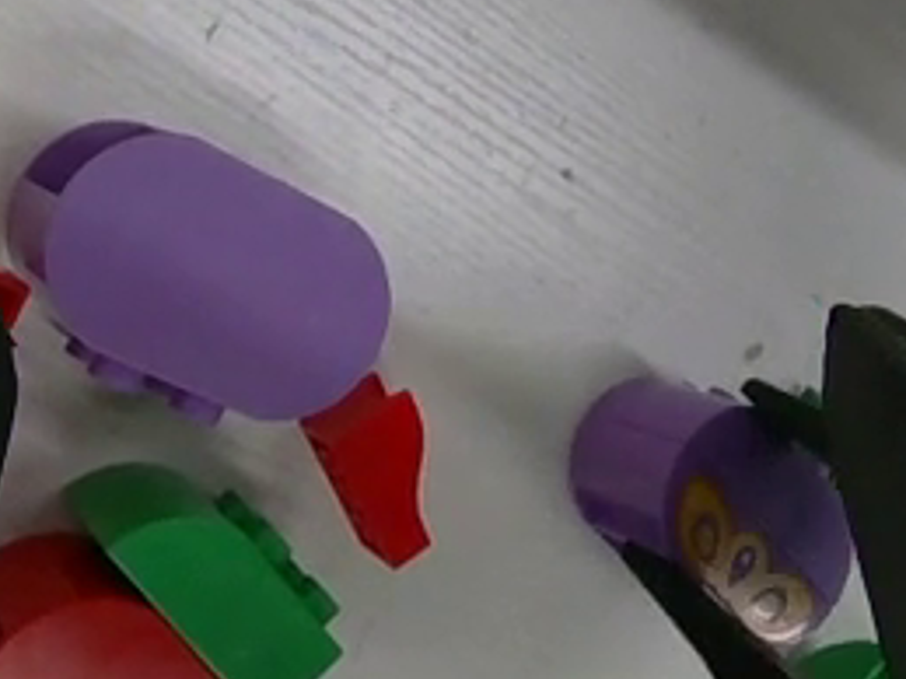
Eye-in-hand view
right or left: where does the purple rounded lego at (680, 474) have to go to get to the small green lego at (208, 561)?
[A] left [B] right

[A]

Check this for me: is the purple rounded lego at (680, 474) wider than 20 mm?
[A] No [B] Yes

[B]

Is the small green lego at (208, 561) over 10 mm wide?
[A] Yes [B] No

[A]

